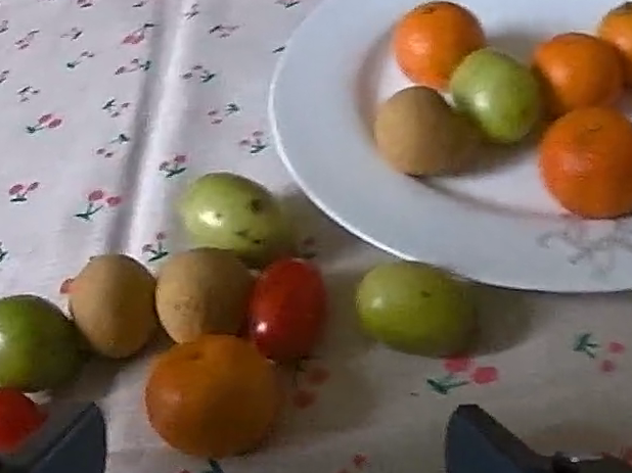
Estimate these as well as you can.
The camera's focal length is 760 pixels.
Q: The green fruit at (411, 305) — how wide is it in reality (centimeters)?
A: 3.0cm
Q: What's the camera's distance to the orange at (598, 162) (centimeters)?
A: 19.2cm
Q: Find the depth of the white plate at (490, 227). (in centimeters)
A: 20.7cm
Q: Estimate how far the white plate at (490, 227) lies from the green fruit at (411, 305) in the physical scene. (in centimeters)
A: 4.1cm
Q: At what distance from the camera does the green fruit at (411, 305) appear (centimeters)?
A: 18.4cm
